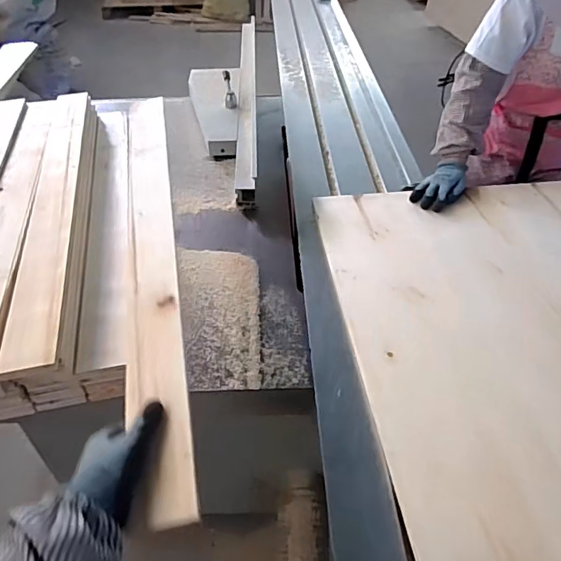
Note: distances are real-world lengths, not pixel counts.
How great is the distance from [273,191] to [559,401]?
641mm

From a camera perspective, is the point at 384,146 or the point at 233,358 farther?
the point at 384,146

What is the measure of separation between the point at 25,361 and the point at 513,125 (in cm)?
119.4

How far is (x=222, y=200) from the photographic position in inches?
40.52

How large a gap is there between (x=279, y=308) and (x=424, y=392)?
259 mm

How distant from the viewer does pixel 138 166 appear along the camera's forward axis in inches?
31.92

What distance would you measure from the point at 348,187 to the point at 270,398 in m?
0.593

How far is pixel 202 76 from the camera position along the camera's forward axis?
1283mm

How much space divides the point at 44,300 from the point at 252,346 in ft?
1.019

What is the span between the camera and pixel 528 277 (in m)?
0.838

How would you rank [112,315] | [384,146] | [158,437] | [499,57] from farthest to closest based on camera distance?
[384,146]
[499,57]
[112,315]
[158,437]

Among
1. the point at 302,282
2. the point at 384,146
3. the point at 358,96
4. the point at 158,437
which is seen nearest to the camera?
the point at 158,437

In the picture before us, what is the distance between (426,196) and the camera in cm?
99.8

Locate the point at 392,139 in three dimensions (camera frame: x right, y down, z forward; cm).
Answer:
(28.2, -36.3, 121.4)

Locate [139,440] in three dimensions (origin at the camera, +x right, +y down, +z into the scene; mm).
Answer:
(-142, 157, 496)

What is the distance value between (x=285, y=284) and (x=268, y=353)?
5.80 inches

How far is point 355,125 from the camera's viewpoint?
1.261 meters

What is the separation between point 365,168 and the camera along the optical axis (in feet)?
3.656

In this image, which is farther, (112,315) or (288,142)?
(288,142)

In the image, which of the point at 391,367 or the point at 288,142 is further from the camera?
the point at 288,142

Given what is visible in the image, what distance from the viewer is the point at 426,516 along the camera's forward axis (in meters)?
0.596

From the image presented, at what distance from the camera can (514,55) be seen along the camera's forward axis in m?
1.010

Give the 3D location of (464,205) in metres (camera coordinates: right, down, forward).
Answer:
(0.373, -0.158, 0.994)
